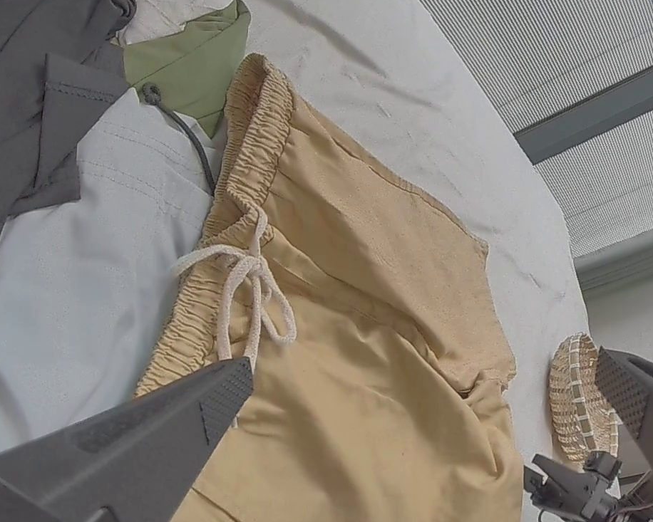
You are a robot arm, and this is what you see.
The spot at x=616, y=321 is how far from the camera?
~1.669 m.

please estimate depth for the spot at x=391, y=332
~0.332 m.

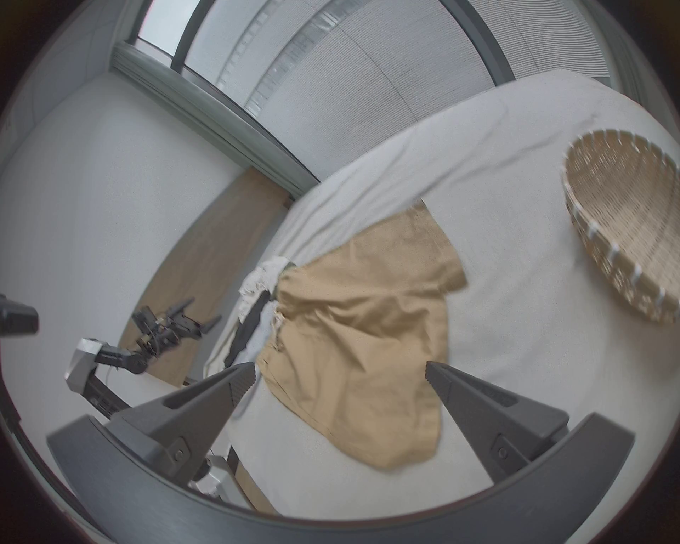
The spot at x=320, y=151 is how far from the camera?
~1.182 m.

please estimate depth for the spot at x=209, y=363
~0.728 m.

